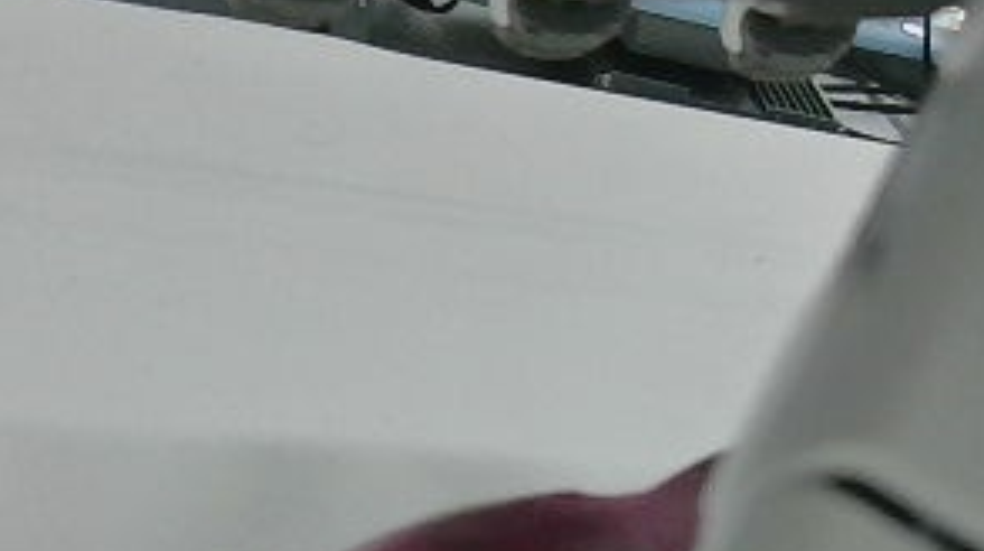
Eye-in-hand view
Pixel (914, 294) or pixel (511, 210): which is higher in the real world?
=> pixel (914, 294)
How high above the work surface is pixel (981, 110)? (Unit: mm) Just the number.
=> 182
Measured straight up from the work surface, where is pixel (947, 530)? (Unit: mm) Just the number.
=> 167
